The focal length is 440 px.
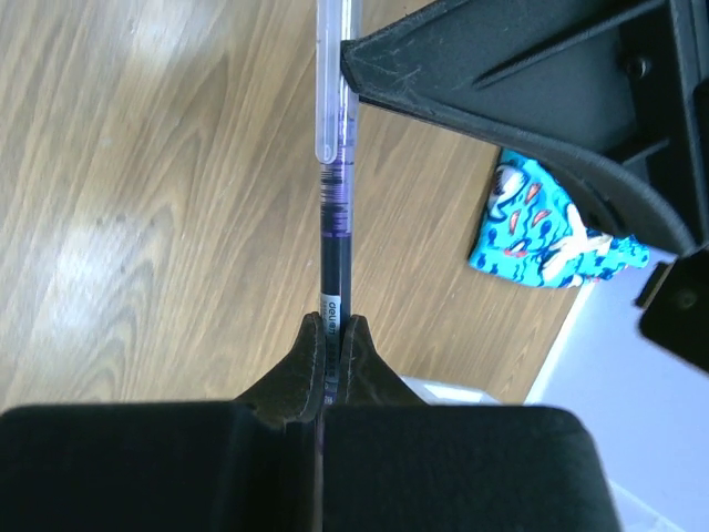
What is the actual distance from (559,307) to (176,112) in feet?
1.65

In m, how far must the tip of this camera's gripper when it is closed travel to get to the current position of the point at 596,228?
0.11

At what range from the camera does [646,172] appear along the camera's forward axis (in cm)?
13.4

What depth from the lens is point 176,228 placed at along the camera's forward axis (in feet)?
0.85

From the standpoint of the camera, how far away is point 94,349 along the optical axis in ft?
0.83

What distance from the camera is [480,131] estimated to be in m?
0.13

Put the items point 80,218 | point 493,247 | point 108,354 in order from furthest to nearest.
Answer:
point 493,247
point 108,354
point 80,218

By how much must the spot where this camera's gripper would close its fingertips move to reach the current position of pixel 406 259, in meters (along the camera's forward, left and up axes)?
(0.225, -0.048, 0.027)

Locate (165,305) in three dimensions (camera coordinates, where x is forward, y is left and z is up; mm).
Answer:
(269, 119, -23)

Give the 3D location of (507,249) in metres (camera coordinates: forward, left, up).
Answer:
(0.405, -0.140, 0.017)

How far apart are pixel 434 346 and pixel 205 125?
29.6 cm

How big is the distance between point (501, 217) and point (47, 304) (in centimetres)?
34.5

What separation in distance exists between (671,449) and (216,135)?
582mm

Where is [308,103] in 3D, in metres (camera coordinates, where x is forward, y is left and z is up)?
(0.280, 0.032, 0.106)

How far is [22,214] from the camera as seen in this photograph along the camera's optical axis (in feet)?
0.70

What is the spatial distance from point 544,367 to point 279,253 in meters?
0.45

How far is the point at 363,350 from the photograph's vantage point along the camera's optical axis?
11.0cm

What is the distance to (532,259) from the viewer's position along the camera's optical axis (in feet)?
1.42

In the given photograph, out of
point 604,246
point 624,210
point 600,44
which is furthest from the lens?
point 604,246

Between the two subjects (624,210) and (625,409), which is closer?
(624,210)

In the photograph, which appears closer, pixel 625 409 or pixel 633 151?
pixel 633 151

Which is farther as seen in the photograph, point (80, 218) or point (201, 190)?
point (201, 190)

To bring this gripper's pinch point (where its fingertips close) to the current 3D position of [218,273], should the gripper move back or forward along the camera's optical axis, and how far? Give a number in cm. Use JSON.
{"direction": "forward", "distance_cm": 13.3}

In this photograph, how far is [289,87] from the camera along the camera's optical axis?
26.9cm

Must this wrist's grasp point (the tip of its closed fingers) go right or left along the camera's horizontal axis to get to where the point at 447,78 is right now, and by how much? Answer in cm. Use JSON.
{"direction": "right", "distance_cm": 3.1}

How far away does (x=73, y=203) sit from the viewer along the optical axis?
8.85 inches

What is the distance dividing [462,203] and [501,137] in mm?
269
